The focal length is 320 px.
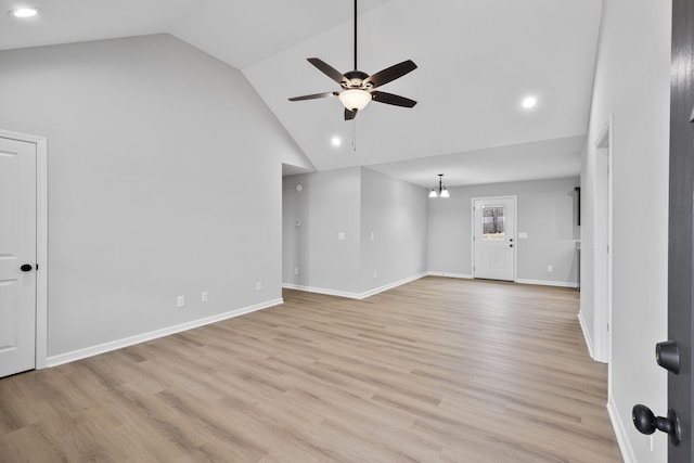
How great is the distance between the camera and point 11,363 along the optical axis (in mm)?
2857

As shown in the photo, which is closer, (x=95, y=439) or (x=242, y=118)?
(x=95, y=439)

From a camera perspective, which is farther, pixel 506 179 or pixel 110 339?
pixel 506 179

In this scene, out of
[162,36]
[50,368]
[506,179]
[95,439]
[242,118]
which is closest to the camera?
[95,439]

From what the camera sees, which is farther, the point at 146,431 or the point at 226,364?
the point at 226,364

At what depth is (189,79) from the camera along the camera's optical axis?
165 inches

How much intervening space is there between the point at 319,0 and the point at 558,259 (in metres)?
7.00

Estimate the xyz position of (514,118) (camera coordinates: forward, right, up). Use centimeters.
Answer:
(402, 208, 140)

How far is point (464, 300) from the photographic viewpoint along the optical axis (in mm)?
5770

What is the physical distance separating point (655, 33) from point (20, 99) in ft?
14.6

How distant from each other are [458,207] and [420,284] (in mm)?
2457

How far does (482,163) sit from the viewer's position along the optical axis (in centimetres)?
562

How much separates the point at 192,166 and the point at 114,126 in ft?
3.04

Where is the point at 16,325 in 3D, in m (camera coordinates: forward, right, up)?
(2.89, -2.94, -0.84)

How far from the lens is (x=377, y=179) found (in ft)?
21.5

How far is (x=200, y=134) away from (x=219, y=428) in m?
3.55

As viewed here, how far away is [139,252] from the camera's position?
371 centimetres

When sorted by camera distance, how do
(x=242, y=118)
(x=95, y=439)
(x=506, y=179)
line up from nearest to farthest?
(x=95, y=439) < (x=242, y=118) < (x=506, y=179)

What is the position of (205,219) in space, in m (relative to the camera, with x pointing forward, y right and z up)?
(4.37, -1.91, 0.16)

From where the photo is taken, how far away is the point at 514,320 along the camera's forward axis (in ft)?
14.9

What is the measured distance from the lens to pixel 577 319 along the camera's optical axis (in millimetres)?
4609

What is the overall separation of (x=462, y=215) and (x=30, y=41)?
8.10 m

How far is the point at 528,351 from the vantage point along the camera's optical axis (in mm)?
3395
